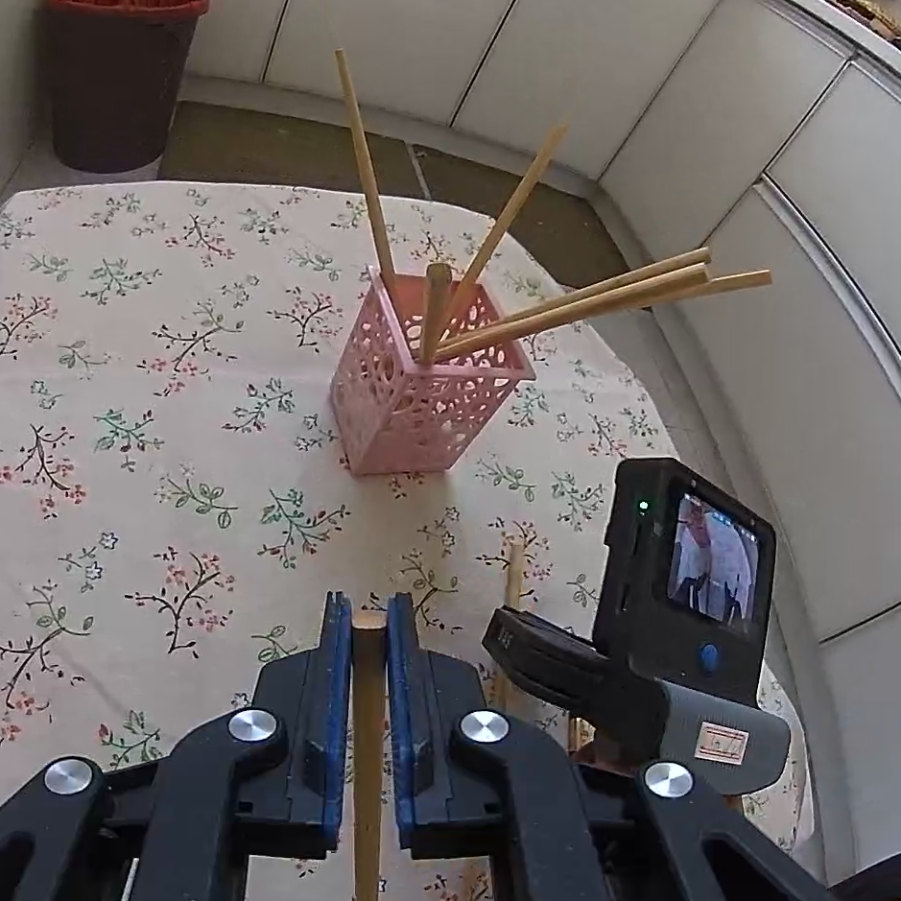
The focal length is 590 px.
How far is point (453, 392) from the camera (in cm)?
30.3
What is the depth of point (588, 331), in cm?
53.0
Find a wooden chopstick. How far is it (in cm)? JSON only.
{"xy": [375, 214], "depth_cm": 28.0}
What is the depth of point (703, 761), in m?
0.149
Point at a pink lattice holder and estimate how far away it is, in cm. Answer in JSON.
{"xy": [402, 417], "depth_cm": 31.3}
